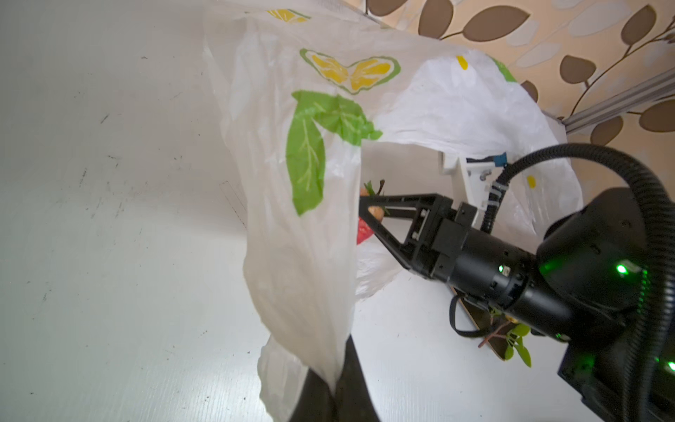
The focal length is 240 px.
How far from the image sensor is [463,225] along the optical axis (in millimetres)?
186

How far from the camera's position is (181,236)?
0.907 feet

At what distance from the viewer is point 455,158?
0.222 metres

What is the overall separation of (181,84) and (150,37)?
0.071m

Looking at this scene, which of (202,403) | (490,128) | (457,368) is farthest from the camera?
(457,368)

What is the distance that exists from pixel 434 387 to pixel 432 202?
30.2 centimetres

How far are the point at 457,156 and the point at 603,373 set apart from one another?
0.177 meters

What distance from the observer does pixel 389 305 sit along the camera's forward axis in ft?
1.164

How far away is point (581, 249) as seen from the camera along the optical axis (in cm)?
14.7

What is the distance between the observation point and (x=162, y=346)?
0.818 feet

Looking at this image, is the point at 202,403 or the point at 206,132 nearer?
the point at 202,403

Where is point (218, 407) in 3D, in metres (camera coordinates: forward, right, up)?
(0.256, -0.129, -0.200)

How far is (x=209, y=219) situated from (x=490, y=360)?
0.490m

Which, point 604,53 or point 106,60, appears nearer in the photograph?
point 106,60

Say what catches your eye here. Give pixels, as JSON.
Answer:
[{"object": "plastic bag", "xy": [292, 237]}]

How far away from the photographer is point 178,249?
0.895 ft

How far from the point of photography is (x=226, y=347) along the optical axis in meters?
0.270

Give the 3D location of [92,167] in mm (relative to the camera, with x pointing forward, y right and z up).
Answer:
(260, -271, 45)
